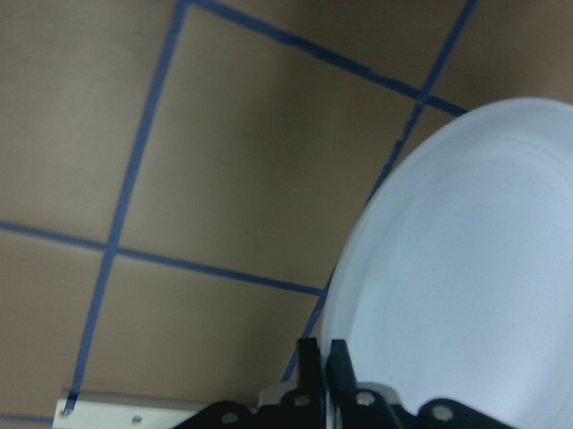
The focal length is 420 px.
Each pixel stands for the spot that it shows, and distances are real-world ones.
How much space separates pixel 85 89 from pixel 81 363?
0.993 feet

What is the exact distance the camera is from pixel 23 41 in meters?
0.325

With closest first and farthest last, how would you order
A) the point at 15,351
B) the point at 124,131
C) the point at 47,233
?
the point at 124,131
the point at 47,233
the point at 15,351

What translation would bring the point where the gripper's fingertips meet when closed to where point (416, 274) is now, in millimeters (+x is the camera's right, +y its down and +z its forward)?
(48, -30, 35)

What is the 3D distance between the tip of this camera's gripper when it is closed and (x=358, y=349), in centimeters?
2.7

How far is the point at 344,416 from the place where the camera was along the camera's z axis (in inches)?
4.22

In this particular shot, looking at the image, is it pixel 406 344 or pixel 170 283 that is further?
pixel 170 283

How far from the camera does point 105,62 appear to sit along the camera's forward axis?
34.2cm

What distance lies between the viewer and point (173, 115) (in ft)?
1.218

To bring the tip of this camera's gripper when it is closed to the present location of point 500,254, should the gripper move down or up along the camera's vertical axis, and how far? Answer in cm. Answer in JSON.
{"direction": "up", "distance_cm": 3.8}

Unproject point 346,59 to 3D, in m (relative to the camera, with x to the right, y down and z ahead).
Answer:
(0.052, -0.144, 0.379)

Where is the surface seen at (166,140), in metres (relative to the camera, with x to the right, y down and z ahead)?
(-0.111, -0.069, 0.380)

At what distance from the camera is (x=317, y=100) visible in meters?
0.390

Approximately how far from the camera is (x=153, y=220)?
41.0 centimetres

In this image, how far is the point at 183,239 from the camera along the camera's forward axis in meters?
0.425

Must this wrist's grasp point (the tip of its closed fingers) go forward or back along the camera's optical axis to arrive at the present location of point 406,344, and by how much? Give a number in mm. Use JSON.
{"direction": "forward", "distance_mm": 33}

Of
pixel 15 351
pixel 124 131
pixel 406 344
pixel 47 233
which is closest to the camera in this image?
pixel 406 344

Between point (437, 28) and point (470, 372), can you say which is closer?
point (470, 372)

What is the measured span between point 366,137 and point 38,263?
0.347 m

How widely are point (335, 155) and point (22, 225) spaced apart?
1.001ft

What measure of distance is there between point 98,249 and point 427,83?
1.189ft

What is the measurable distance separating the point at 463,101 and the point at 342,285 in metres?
0.335

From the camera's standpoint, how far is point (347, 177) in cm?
43.2

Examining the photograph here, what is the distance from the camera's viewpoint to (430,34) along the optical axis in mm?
384

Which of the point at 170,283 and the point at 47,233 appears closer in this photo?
the point at 47,233

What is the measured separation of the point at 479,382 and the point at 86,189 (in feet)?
1.151

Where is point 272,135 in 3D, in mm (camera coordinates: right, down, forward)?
(-16, -77, 397)
